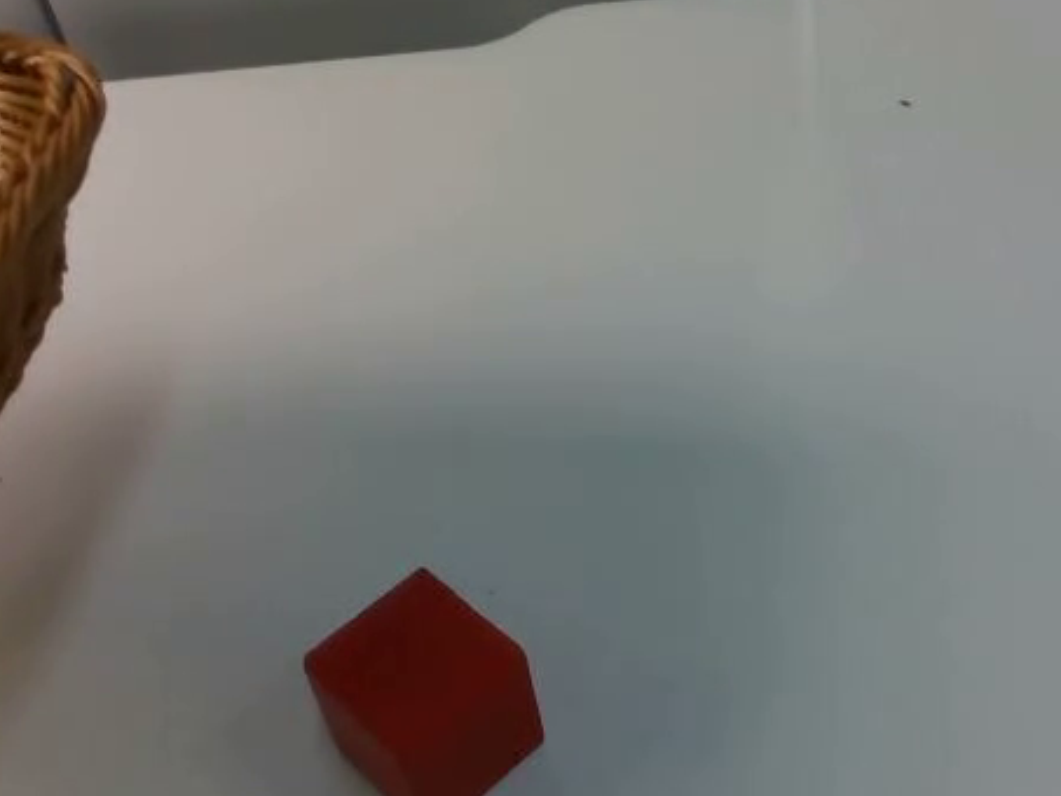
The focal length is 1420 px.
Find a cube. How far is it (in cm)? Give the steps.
Location: (427, 698)
Edge pixels: (356, 616), (501, 779)
Apparent span = √((501 − 356)² + (779 − 616)²) = 218 px
Actual span ≈ 6.8 cm
Depth = focal length × actual span / apparent span = 1420 × 6.8 / 218 = 44.3 cm
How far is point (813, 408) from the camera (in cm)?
54.5
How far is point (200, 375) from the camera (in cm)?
58.5
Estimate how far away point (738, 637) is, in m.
0.478
